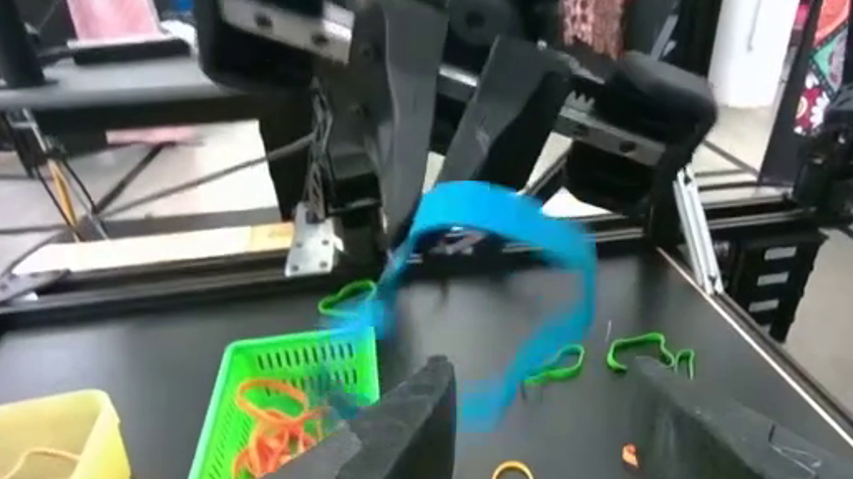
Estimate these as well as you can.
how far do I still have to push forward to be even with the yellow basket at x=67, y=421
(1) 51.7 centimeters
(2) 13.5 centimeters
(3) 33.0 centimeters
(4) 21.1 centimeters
4
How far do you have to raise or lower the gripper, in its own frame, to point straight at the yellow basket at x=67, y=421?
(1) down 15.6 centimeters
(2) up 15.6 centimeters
1
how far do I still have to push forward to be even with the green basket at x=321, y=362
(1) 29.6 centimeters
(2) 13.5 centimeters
1
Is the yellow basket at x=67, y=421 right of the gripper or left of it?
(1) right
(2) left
2
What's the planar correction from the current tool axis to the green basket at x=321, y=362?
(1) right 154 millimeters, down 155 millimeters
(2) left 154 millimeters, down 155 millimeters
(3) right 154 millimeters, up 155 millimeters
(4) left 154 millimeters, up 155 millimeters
2
